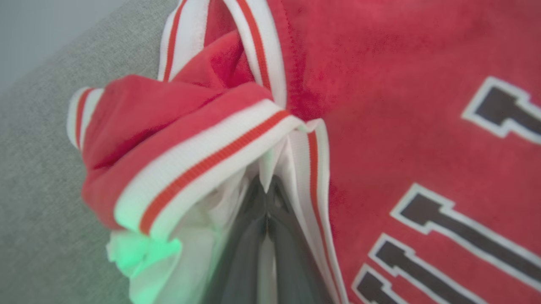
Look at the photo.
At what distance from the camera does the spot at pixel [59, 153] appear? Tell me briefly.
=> Around 11.6 centimetres.
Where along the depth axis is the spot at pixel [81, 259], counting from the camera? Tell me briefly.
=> The camera is 10.6 centimetres from the spot at pixel [81, 259].
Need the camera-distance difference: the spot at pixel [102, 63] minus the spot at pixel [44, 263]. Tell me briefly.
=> 2.5 centimetres more distance.
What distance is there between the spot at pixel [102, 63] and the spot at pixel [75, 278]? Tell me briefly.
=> Around 12.5 centimetres.
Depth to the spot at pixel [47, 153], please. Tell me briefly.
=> Estimated at 11.6 centimetres.
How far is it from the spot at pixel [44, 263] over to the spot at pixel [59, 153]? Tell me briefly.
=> Roughly 6.0 centimetres.
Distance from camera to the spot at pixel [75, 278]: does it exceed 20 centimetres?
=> nope
